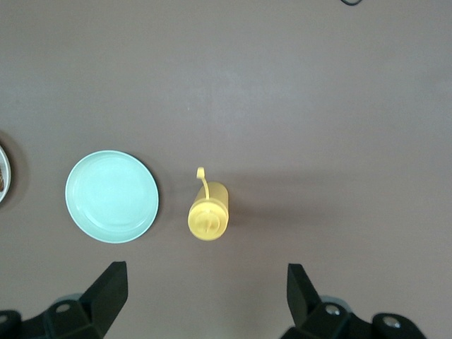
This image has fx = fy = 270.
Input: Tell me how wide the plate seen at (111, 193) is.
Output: 0.195 meters
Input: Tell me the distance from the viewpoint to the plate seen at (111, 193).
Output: 0.583 meters
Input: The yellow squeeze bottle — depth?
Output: 0.412 meters
